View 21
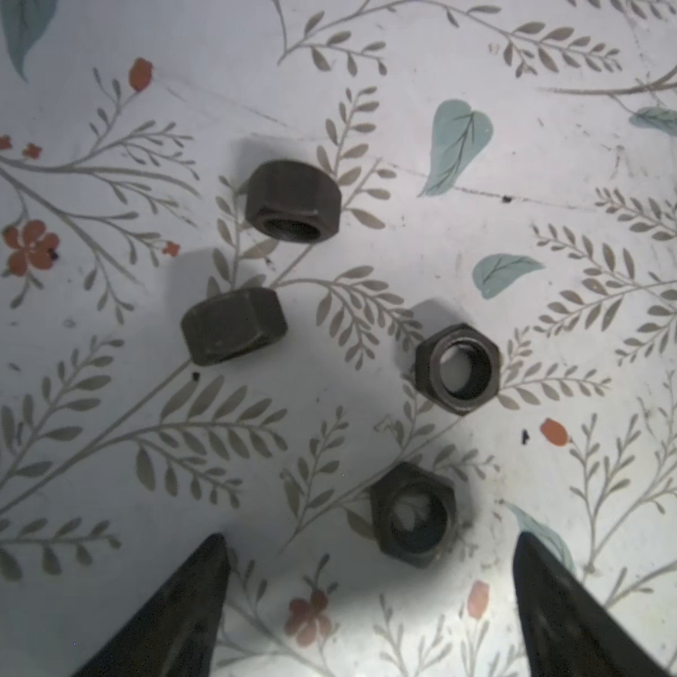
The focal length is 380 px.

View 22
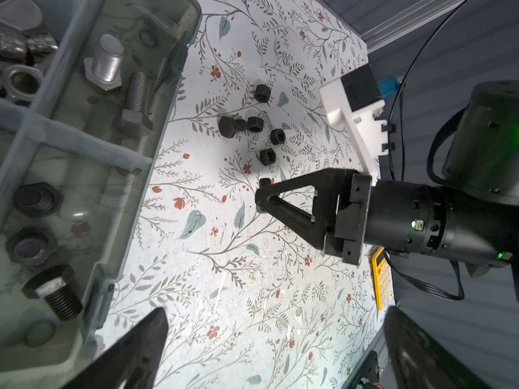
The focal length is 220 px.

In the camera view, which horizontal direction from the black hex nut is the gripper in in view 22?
right

